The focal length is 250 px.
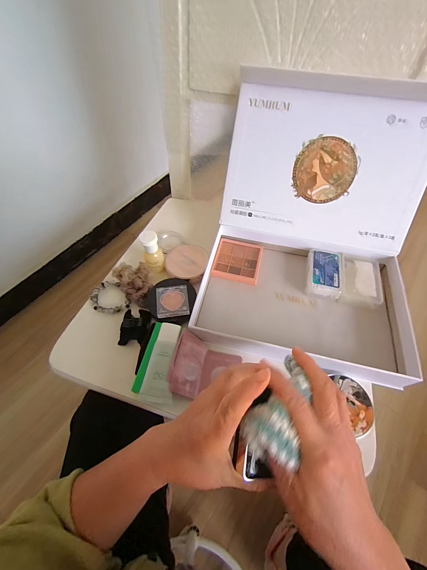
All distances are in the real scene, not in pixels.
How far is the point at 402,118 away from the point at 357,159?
0.07 m

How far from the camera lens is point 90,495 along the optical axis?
0.819ft

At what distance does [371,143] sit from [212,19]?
0.889 feet

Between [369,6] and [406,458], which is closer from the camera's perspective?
[369,6]

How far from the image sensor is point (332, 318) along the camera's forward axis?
370mm

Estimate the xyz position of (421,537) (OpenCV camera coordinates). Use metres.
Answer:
(0.463, 0.562, 0.549)

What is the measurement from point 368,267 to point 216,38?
39.3cm

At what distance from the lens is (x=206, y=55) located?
1.148 ft

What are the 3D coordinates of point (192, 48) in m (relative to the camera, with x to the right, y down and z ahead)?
(-0.030, -0.336, 0.350)

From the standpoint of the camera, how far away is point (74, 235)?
85.1cm

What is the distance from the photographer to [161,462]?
220mm

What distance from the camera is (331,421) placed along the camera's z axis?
0.20 metres

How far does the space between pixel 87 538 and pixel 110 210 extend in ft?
2.95

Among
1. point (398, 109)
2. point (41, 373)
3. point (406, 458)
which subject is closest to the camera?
point (398, 109)

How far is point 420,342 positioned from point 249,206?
0.77m

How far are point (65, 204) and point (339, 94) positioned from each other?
756 millimetres

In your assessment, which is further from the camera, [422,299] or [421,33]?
[422,299]

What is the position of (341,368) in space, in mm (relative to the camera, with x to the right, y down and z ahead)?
(172, 112, 332)

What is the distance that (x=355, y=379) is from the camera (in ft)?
1.05

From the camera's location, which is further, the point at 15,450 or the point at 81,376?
the point at 15,450

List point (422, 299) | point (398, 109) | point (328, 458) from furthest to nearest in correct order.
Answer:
point (422, 299) > point (398, 109) > point (328, 458)

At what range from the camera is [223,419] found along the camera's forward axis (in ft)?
0.61

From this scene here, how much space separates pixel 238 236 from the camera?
0.43 m
